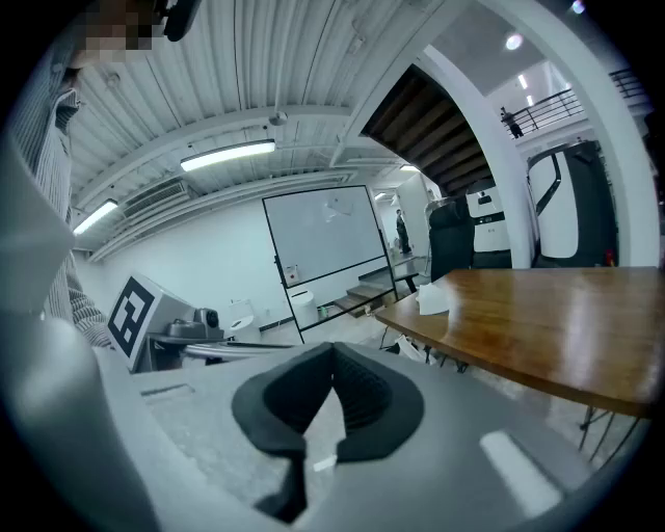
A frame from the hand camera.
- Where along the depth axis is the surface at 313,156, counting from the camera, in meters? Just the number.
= 2.633
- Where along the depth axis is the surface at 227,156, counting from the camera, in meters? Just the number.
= 1.510
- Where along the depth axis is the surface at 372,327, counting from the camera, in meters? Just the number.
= 1.936
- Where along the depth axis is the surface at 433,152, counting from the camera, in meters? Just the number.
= 2.051
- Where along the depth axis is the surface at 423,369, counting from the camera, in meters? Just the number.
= 0.073
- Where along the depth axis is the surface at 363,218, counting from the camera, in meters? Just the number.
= 1.745
